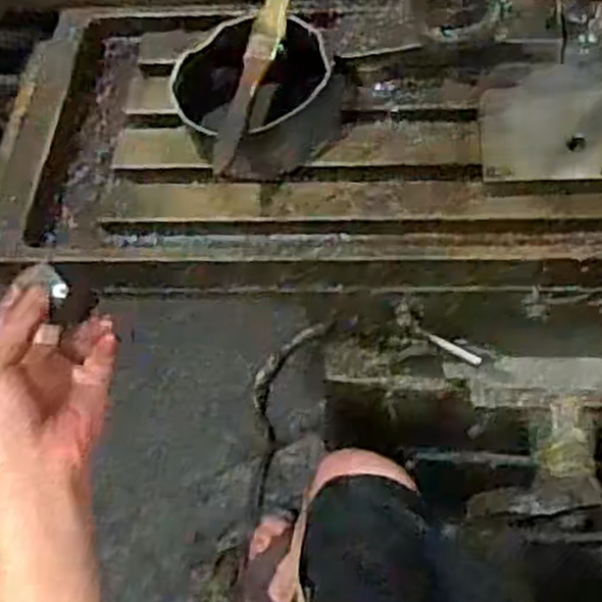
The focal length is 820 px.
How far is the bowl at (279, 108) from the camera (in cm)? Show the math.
Edges: (171, 98), (346, 98)
Real span ≈ 12.4 cm
Apparent span = 346 − 171 = 175 px
Depth = focal length × real span / apparent span = 820 × 12.4 / 175 = 58.1 cm
